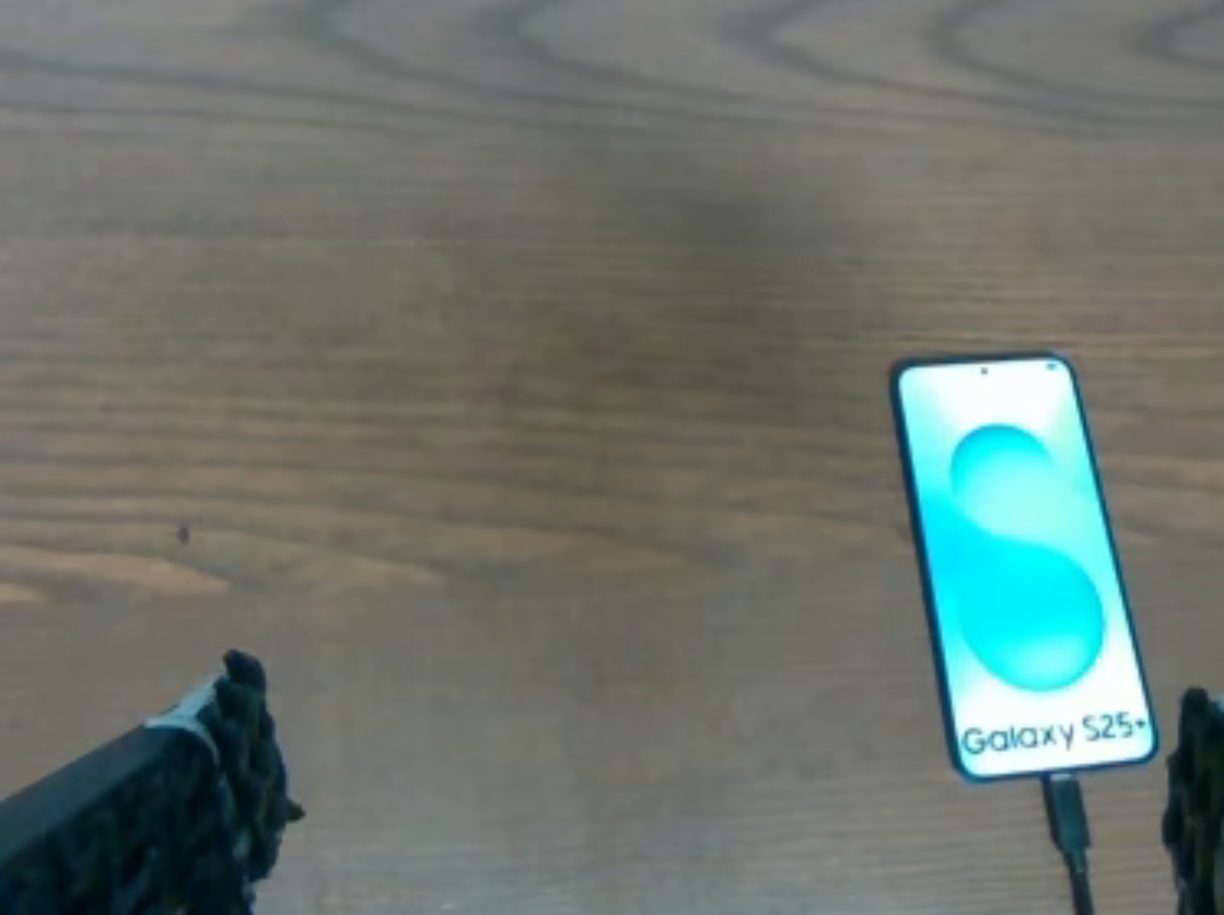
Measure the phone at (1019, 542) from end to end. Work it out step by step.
Real size: about 15.6 cm
Endpoints: (989, 358), (1057, 768)
Apparent size = sqrt((1057 - 989)^2 + (768 - 358)^2) = 416 px
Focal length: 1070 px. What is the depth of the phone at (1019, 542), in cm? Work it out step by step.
Depth = focal length * real size / apparent size = 1070 * 15.6 / 416 = 40.1 cm
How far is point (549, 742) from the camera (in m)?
0.361
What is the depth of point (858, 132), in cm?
47.6
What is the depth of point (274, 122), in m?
0.443
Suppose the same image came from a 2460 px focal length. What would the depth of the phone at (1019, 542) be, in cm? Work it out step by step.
Depth = focal length * real size / apparent size = 2460 * 15.6 / 416 = 92.2 cm
